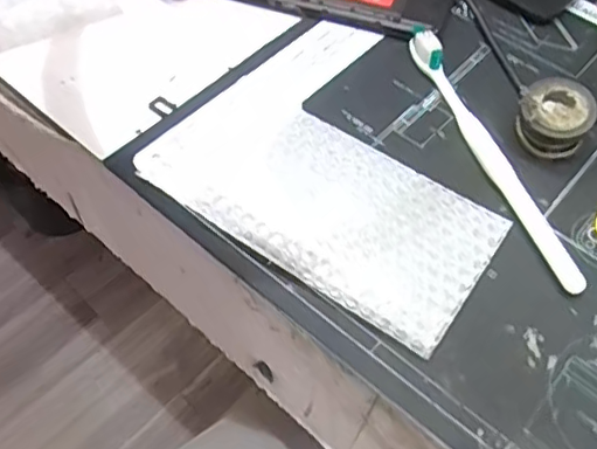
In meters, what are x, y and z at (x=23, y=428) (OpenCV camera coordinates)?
(-0.436, 0.323, 1.059)

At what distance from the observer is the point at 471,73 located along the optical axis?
408 mm

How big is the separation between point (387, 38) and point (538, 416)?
247 millimetres

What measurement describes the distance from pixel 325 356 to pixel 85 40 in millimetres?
254

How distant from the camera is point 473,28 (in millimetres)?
430

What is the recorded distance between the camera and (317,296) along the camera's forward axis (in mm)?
313

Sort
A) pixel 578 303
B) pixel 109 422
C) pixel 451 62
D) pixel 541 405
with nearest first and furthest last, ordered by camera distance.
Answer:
1. pixel 541 405
2. pixel 578 303
3. pixel 451 62
4. pixel 109 422

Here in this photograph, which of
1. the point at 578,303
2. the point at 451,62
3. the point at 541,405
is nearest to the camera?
the point at 541,405

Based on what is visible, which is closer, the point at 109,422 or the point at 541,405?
the point at 541,405

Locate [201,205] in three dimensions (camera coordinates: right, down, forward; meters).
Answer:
(-0.048, -0.010, 0.332)

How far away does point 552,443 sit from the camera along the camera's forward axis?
0.278 metres

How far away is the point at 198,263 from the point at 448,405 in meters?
0.150

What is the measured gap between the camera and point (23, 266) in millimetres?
1229

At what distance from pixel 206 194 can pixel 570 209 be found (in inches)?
7.49

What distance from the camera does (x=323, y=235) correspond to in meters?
0.322

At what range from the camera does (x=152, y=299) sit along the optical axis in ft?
3.912

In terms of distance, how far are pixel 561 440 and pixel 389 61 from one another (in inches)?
9.34

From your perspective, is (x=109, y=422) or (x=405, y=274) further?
(x=109, y=422)

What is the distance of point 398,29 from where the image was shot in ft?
1.383

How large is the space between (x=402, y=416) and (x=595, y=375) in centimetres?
9.0

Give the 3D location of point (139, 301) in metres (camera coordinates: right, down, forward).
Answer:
(-0.285, 0.137, 1.197)

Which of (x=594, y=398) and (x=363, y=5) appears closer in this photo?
(x=594, y=398)

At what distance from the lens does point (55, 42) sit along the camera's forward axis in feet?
1.347
